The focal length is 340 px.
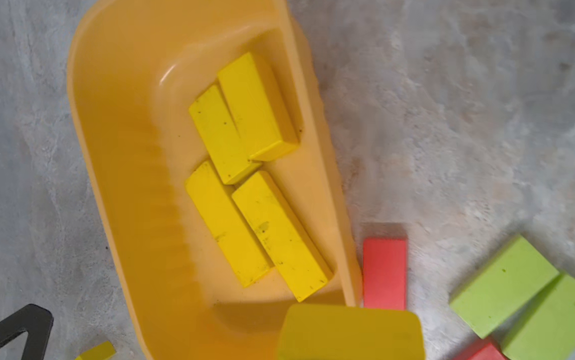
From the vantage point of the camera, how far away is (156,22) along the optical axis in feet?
0.86

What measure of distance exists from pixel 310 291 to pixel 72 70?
20.8 centimetres

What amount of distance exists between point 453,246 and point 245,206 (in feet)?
0.49

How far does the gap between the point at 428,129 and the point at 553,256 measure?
0.355 feet

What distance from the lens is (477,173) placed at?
0.662 feet

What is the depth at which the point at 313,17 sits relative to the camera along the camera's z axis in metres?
0.25

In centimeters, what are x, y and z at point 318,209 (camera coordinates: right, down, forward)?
(2.4, 2.1, 24.8)

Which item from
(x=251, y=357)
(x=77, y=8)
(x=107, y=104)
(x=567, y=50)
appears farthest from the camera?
(x=77, y=8)

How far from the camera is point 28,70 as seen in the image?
39.2cm

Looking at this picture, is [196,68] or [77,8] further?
[77,8]

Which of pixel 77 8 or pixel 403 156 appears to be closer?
pixel 403 156

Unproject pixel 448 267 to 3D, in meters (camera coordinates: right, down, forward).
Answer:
(0.109, 0.055, 0.211)

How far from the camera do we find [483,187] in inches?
7.87

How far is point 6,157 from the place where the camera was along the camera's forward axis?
41.6 centimetres

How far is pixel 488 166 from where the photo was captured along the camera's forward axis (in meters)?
0.20

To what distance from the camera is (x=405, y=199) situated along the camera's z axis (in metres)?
0.22

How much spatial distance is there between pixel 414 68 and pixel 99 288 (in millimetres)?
348

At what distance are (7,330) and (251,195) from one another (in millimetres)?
172

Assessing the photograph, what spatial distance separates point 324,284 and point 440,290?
8.1 centimetres

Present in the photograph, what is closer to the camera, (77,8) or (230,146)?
(230,146)

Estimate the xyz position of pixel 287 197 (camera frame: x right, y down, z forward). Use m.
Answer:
(0.001, 0.013, 0.258)

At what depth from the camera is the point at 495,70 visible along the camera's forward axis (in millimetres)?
197

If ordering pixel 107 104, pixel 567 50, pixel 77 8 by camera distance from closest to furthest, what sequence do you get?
pixel 567 50, pixel 107 104, pixel 77 8
